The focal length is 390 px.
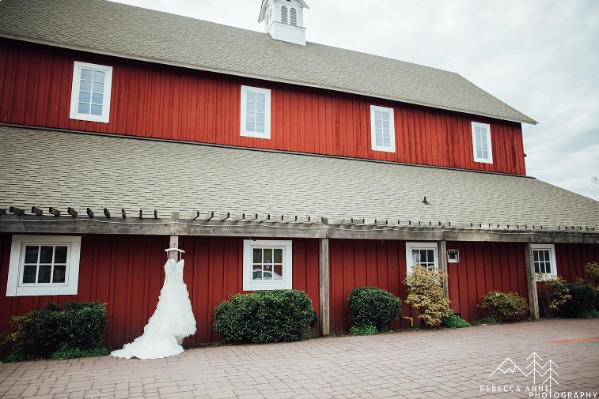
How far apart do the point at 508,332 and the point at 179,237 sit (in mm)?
8106

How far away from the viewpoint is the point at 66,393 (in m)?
4.83

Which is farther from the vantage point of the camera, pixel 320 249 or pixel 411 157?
pixel 411 157

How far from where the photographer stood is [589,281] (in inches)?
501

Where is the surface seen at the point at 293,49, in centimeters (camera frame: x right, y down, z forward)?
(-21, -582, 1511)

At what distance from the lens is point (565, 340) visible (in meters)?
8.17

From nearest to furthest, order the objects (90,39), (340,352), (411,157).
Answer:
(340,352) < (90,39) < (411,157)

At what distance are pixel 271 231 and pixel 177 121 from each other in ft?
16.4

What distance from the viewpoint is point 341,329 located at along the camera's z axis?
32.0ft

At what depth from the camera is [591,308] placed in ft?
38.7

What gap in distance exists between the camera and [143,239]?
853 cm

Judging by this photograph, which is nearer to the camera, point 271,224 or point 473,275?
point 271,224

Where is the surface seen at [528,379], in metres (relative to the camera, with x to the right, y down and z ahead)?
(3.13, 2.47, 5.34)

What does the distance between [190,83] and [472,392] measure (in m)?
10.4

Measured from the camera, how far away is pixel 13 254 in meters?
7.57

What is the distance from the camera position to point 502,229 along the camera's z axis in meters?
10.8

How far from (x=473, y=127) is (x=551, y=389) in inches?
482

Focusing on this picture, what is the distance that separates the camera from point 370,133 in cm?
1356

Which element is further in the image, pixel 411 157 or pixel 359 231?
pixel 411 157

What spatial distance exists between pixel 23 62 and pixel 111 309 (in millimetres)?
6948

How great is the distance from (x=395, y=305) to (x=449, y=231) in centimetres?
258

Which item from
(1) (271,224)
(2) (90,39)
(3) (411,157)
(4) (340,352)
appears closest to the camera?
(4) (340,352)

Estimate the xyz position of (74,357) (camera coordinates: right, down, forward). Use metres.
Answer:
(-3.99, 2.81, 6.93)
